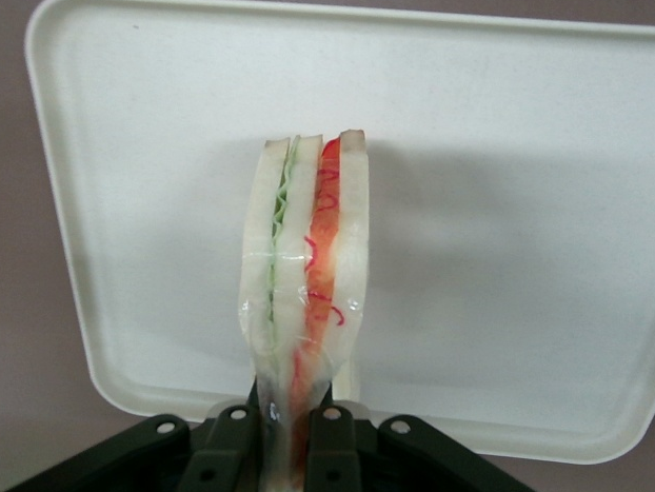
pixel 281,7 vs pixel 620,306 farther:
pixel 620,306
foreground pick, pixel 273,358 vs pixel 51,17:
pixel 273,358
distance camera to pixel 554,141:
21.4 cm
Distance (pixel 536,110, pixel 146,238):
23.3 cm
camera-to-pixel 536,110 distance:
20.9 cm
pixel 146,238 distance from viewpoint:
25.4 cm
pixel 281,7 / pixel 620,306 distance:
25.5 cm
